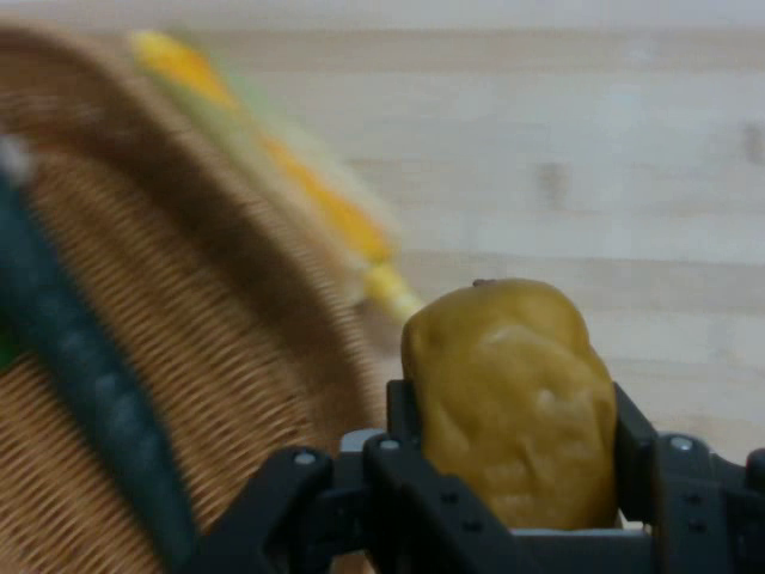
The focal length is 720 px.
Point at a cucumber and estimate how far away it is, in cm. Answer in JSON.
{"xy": [43, 307], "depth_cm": 34.1}
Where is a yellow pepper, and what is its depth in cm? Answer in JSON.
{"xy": [516, 400], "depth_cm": 14.8}
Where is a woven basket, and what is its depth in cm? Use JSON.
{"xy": [224, 310], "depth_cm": 35.8}
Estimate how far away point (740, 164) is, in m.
0.348
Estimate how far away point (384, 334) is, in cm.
35.9
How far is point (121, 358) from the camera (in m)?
0.351
